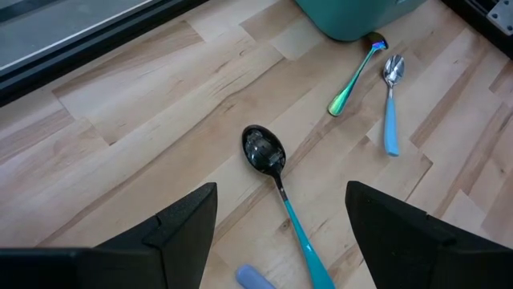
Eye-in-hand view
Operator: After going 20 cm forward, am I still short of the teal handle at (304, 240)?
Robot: no
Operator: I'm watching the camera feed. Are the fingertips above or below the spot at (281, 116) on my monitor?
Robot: In the photo, the fingertips are below the spot at (281, 116).
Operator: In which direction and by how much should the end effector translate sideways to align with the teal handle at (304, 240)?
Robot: It comes to 35 mm to the right.
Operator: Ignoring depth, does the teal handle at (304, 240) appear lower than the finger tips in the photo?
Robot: Yes.
